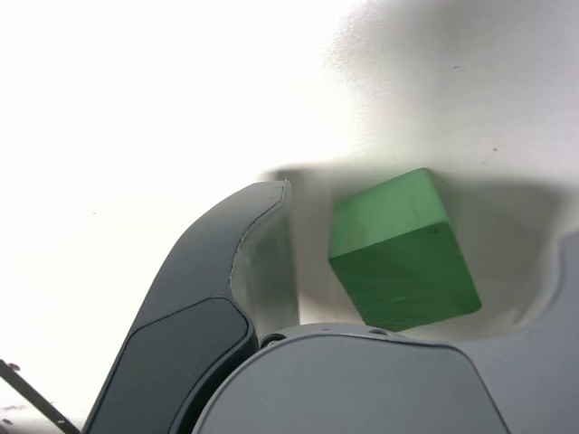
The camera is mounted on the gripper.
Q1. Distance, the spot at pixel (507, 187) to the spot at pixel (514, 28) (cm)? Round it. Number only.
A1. 6

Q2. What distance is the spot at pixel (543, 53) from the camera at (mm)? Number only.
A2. 112

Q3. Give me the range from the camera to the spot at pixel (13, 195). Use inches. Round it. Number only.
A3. 7

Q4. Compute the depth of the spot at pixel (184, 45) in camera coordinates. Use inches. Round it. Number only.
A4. 5

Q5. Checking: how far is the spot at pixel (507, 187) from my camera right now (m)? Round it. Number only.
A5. 0.14

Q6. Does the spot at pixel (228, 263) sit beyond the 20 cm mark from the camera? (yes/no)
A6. No

